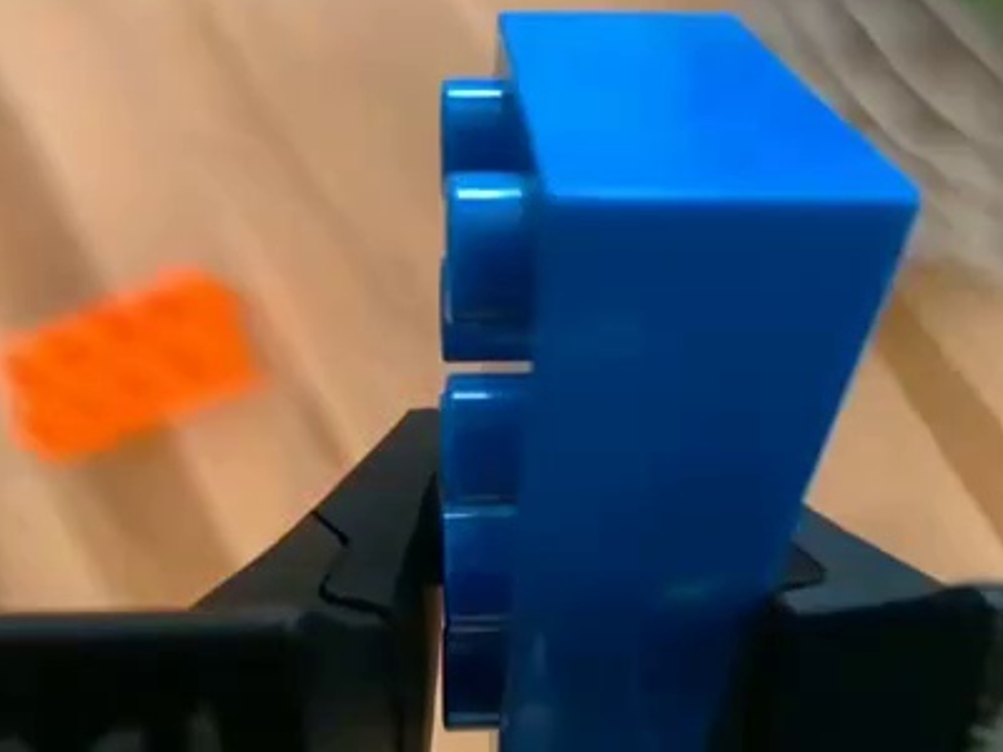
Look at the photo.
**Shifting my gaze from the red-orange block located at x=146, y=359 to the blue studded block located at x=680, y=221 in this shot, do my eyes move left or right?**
Right

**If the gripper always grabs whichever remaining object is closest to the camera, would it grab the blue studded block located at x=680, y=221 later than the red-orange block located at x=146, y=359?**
No

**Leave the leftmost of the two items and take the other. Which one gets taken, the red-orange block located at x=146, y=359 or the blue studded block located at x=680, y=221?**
The blue studded block

